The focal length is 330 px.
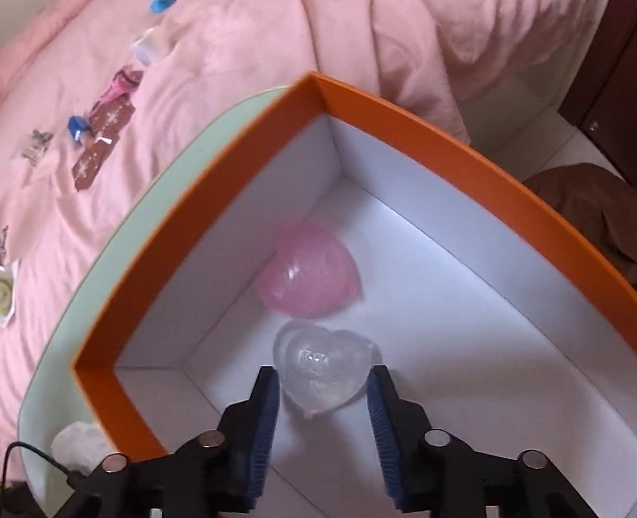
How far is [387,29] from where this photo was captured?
237mm

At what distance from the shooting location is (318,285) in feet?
0.424

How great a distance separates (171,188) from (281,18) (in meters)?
0.224

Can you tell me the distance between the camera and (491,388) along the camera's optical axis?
0.356 feet

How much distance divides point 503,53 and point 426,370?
1.234ft

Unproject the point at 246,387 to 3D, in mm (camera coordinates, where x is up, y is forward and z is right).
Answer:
(-53, 126, -30)

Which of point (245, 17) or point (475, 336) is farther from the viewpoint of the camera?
point (245, 17)

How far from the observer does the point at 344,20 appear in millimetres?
246

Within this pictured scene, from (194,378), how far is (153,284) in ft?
0.194

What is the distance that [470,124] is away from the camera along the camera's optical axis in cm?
46.2

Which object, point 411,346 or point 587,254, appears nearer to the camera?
point 587,254

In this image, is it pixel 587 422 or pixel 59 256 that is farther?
pixel 59 256

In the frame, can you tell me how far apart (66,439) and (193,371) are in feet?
0.404

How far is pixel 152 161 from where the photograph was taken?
0.255 meters

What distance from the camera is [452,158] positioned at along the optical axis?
0.078 m

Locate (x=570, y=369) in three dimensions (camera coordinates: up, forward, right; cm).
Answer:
(-4.3, 10.1, 10.5)

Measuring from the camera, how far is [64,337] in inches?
6.35

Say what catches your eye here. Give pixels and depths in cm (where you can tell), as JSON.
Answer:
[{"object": "clear heart", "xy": [323, 375]}, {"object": "orange box", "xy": [510, 190], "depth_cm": 7.0}, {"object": "pink heart", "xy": [307, 276], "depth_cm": 12.9}]
